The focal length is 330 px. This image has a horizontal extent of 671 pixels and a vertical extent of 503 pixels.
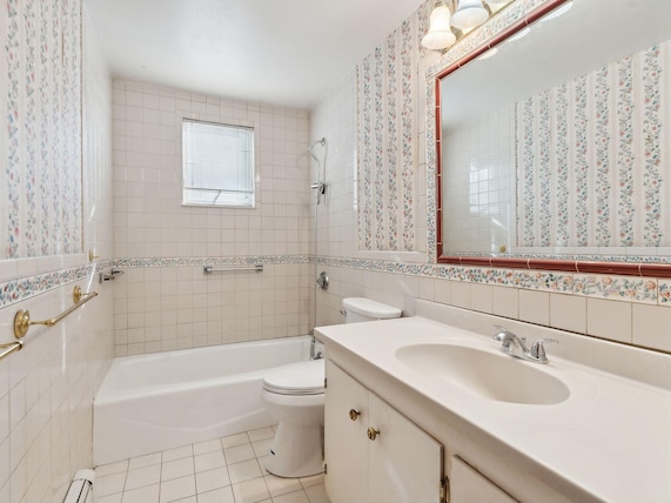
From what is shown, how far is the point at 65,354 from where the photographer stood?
1.29 m

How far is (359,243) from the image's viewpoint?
2.20 metres

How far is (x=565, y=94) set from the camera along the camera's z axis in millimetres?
1064

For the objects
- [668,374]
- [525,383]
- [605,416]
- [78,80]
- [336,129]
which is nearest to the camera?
[605,416]

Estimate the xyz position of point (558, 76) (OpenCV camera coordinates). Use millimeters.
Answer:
(719, -562, 1090)

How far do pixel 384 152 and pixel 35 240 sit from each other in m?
1.61

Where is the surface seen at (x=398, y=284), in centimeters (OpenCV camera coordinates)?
(34, 18, 179)

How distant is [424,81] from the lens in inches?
64.2

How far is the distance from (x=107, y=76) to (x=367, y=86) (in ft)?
5.57

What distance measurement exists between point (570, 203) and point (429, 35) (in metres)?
0.94

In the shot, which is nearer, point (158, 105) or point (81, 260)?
point (81, 260)

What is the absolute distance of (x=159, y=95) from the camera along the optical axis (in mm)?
2489

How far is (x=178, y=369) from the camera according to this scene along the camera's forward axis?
245cm

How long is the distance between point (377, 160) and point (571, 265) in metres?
1.23

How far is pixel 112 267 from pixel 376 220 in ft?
6.02

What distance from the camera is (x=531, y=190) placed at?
117 cm

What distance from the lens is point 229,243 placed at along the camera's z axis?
273 centimetres

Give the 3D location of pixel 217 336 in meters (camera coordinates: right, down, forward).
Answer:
(-0.95, 0.69, 2.70)

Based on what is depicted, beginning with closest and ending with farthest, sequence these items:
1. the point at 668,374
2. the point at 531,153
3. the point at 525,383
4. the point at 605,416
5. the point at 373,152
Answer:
the point at 605,416 → the point at 668,374 → the point at 525,383 → the point at 531,153 → the point at 373,152

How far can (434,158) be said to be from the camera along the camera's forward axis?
1566 mm

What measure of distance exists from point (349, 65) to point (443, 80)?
92 centimetres

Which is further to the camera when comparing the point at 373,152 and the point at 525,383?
the point at 373,152

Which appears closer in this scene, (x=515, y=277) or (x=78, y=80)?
(x=515, y=277)
